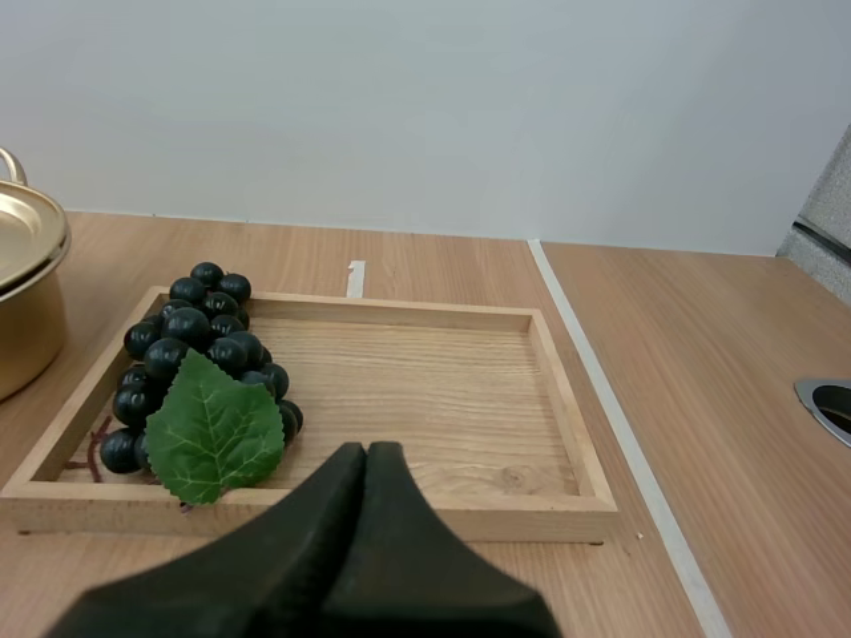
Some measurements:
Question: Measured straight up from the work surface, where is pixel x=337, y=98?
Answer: approximately 114 millimeters

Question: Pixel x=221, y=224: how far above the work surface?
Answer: approximately 0 millimeters

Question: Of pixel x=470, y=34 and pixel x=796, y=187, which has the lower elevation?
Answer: pixel x=796, y=187

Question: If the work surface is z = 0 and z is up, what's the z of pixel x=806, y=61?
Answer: approximately 175 millimeters

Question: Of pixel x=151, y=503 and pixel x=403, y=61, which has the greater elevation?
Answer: pixel x=403, y=61

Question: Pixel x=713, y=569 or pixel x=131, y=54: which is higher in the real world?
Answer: pixel x=131, y=54

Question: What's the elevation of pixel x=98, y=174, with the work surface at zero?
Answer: approximately 36 millimeters

